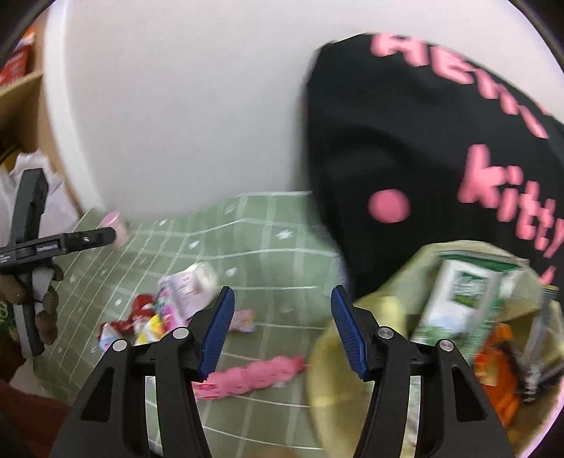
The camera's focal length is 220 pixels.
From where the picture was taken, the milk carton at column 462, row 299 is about 12.2cm away.
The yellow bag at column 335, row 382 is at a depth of 16.1cm.
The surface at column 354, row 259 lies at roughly 24.8cm from the camera.
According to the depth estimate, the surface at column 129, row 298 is 29.4cm from the camera.
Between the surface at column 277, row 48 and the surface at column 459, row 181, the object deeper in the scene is the surface at column 277, row 48.
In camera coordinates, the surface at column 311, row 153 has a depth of 25.5cm.
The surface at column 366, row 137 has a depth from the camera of 19.0cm.
